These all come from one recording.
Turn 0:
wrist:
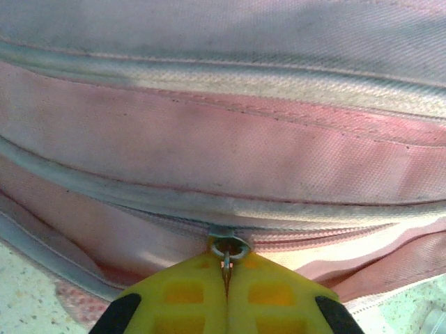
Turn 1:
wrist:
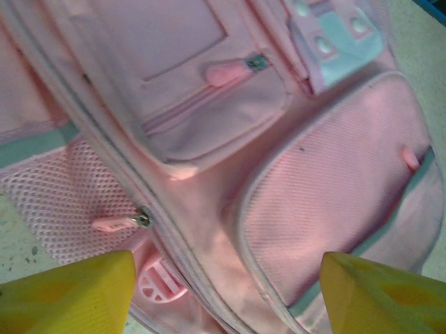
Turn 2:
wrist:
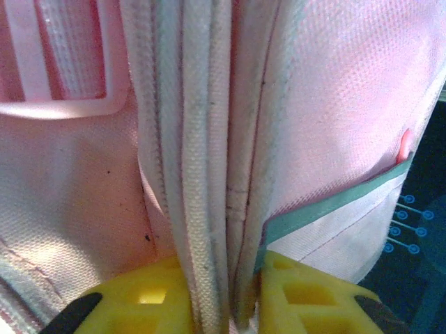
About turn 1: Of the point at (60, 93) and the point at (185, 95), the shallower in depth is the point at (60, 93).
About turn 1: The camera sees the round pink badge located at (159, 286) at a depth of 18 cm.
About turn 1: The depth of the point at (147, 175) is 16 cm.
